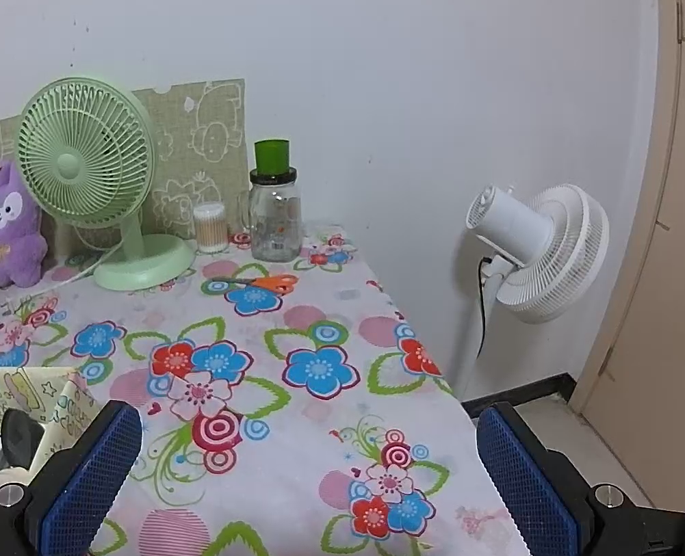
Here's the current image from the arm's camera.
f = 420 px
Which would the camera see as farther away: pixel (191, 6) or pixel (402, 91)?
Pixel (402, 91)

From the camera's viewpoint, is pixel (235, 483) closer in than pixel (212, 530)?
No

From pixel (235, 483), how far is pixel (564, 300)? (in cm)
61.4 centimetres

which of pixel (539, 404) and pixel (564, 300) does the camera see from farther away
Pixel (539, 404)

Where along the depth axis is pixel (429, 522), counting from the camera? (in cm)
28.5 centimetres

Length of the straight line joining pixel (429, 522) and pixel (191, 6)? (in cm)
76.3 centimetres

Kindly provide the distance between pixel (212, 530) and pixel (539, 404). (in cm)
136.7 centimetres

